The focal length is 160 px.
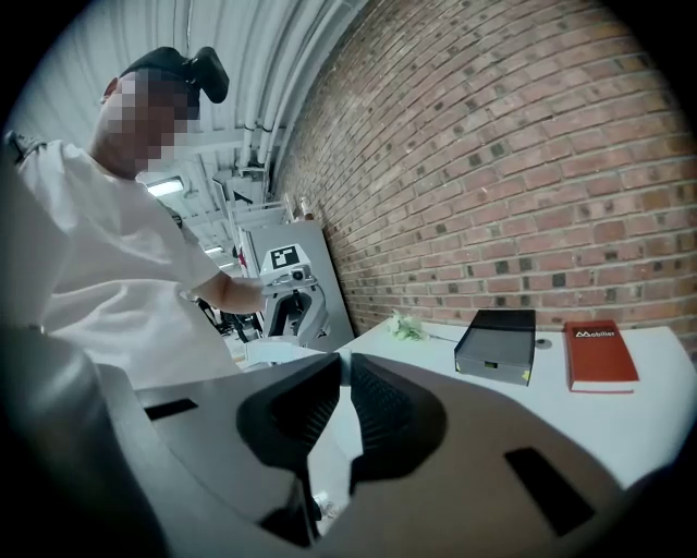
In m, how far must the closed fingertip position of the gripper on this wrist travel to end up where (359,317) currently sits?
1.166

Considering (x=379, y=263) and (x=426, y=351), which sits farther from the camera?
(x=379, y=263)

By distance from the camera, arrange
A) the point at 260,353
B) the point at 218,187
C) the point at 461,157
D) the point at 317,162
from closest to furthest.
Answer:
the point at 260,353, the point at 461,157, the point at 317,162, the point at 218,187

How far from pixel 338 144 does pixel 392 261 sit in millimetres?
781

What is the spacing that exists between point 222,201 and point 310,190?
217.0 centimetres

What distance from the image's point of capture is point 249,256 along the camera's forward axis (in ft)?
2.969

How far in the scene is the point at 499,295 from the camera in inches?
17.60

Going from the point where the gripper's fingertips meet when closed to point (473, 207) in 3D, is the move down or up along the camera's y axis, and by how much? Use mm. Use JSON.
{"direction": "up", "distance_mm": 278}

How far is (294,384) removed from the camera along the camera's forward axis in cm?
6.6

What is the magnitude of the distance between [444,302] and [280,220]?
1.828 meters

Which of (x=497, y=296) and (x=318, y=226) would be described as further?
(x=318, y=226)

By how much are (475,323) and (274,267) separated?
0.600 meters

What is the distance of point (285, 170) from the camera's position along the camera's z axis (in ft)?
5.324

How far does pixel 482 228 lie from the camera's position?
44.1 centimetres

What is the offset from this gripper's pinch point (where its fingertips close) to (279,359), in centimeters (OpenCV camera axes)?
(-6.5, 3.2, 4.3)

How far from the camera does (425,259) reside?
26.05 inches

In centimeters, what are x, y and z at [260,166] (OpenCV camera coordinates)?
(-109.3, -134.5, 165.6)

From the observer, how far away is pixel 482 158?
0.360 meters

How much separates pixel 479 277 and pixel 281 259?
620mm

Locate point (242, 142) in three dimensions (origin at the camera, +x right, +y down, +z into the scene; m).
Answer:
(-1.133, -1.407, 1.261)

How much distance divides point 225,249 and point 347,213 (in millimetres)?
3561

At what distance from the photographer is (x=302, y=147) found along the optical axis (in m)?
1.192

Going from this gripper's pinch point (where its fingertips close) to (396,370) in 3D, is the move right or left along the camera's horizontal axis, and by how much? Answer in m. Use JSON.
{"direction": "right", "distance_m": 0.033}

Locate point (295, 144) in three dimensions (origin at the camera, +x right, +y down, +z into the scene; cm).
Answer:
(-51.1, -124.0, 127.0)

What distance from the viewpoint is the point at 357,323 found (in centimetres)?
128.7

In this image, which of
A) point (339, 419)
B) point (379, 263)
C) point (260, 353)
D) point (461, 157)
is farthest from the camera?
point (379, 263)
